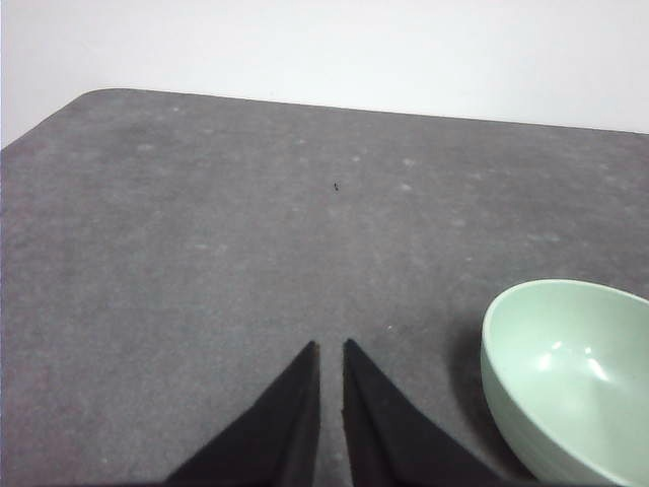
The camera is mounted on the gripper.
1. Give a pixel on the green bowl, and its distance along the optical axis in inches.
(573, 380), 11.2 inches
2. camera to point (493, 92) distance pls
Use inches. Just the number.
28.1
